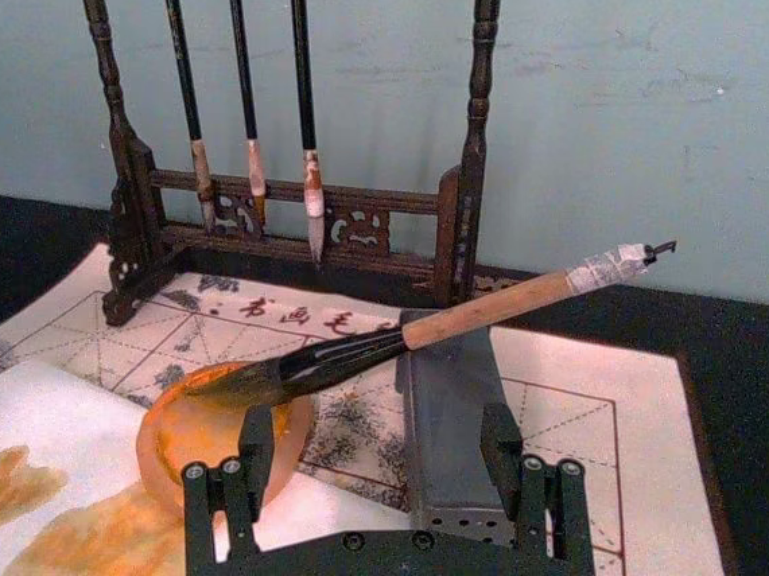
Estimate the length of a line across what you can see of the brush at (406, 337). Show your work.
Physical span ≈ 23.6 cm
Opposite edges: (216, 399), (656, 258)
Span in the image = √((656 - 216)² + (399 - 258)²) = 462 px
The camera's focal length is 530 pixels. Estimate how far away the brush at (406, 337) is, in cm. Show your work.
Depth = focal length · physical span / span in the image = 530 · 23.6 / 462 = 27.1 cm
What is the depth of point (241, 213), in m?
0.39
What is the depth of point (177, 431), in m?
0.29
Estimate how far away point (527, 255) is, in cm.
45.5
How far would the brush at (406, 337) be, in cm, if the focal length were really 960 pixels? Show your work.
Depth = focal length · physical span / span in the image = 960 · 23.6 / 462 = 49.0 cm
